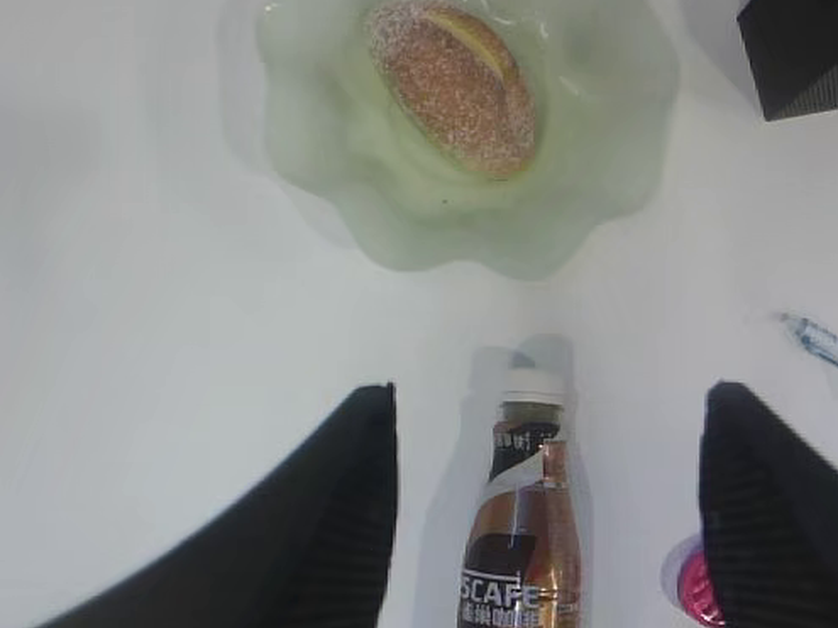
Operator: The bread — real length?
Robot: roughly 113 mm
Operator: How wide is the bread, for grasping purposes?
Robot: roughly 61 mm
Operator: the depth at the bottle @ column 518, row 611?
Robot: roughly 374 mm
